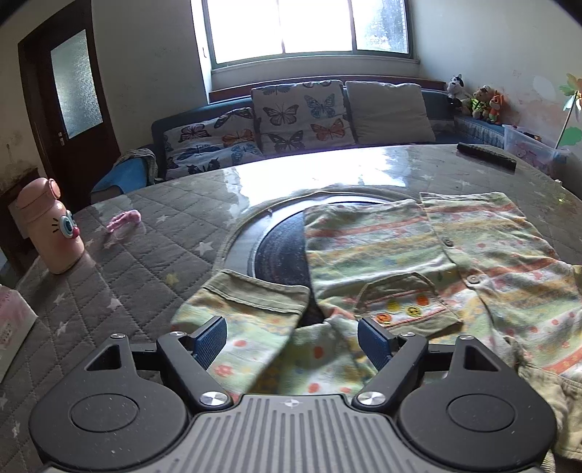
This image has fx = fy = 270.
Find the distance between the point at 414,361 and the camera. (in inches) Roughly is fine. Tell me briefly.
3 inches.
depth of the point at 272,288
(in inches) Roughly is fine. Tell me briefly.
Maybe 10 inches.
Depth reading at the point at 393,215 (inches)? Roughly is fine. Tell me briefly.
13 inches.
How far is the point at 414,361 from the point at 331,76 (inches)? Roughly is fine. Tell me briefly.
98 inches
